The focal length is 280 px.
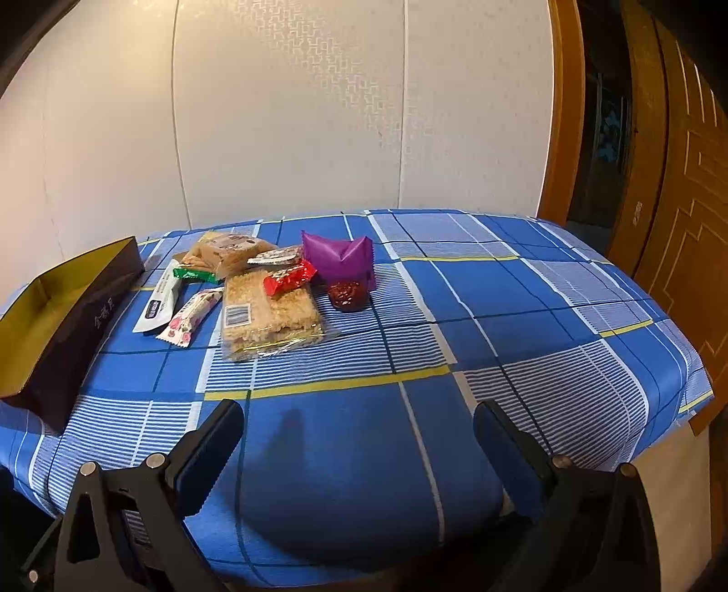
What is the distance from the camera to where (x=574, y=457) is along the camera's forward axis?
0.115 meters

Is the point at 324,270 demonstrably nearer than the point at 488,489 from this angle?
No

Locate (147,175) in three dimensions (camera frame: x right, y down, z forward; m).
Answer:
(-0.374, -0.255, 0.341)

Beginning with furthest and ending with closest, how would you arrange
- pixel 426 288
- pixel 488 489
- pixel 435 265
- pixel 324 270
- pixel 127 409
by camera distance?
pixel 435 265, pixel 426 288, pixel 324 270, pixel 127 409, pixel 488 489

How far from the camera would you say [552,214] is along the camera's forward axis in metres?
0.526

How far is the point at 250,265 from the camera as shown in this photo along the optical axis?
24.1 centimetres

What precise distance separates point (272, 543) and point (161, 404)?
0.117 metres

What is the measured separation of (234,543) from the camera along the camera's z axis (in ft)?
0.292

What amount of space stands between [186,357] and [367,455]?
0.149m

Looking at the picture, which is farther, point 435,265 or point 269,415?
point 435,265

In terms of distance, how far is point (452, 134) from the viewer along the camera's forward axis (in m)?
0.405

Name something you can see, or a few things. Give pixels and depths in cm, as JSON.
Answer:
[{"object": "red date", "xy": [347, 294], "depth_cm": 21.3}, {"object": "white stick pack", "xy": [159, 299], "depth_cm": 22.5}, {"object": "blue checked cloth", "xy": [346, 456], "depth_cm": 13.1}, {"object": "bench", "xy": [523, 290], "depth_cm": 25.2}, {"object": "flowered sweet", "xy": [189, 319], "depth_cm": 20.1}, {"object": "purple pouch", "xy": [335, 256], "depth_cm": 21.6}]

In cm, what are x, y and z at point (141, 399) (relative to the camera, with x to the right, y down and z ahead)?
(-15.3, 5.7, 14.8)

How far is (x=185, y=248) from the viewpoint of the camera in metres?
0.336

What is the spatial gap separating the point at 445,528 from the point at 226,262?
25.3 centimetres

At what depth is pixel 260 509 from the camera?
0.345 ft

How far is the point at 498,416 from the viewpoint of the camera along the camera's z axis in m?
0.088

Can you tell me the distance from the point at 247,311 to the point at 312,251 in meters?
0.072
